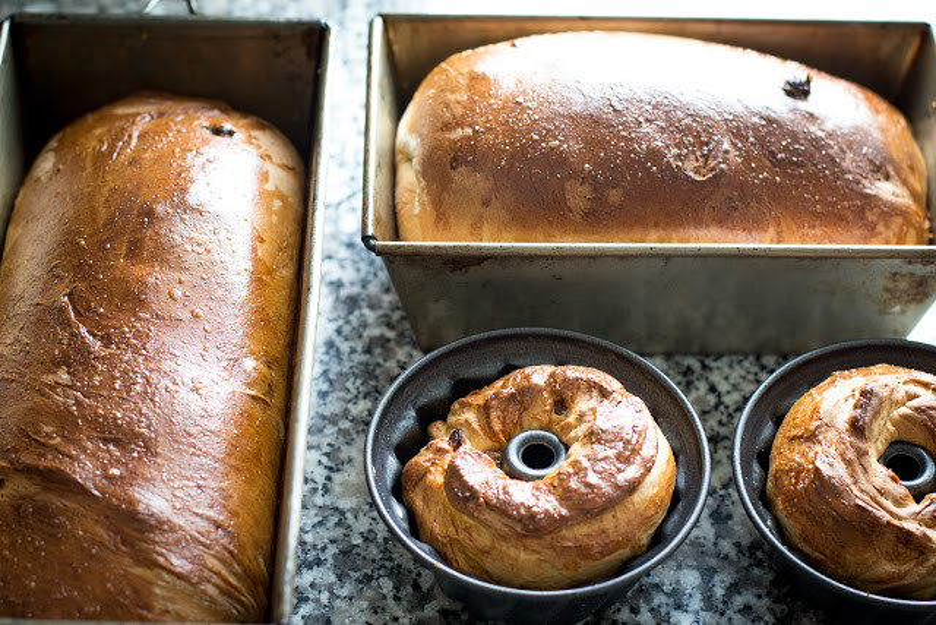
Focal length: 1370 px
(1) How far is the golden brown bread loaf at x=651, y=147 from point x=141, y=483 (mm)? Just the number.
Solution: 251
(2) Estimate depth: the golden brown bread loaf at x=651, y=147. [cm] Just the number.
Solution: 58.0
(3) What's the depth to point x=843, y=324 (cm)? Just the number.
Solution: 59.6
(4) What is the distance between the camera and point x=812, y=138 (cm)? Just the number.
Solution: 58.8
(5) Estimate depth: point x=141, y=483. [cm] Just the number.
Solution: 49.5
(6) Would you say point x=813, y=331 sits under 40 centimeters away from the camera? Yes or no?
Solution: no
